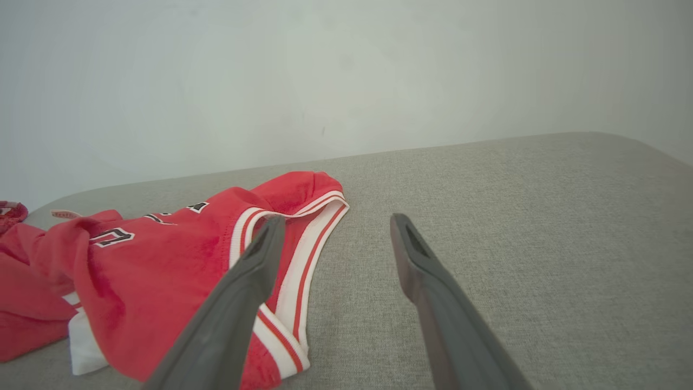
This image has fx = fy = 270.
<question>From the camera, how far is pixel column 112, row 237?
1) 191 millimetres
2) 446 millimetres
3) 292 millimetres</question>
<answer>1)</answer>
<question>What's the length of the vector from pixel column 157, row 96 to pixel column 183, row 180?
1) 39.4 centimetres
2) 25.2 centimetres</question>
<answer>2)</answer>
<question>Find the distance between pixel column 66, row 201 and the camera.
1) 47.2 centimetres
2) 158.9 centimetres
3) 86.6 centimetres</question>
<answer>1)</answer>
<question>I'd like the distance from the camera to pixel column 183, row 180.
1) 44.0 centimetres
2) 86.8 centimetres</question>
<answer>1)</answer>
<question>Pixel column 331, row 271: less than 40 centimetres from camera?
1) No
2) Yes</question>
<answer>2)</answer>
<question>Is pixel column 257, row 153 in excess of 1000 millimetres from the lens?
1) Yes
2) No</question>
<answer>2)</answer>
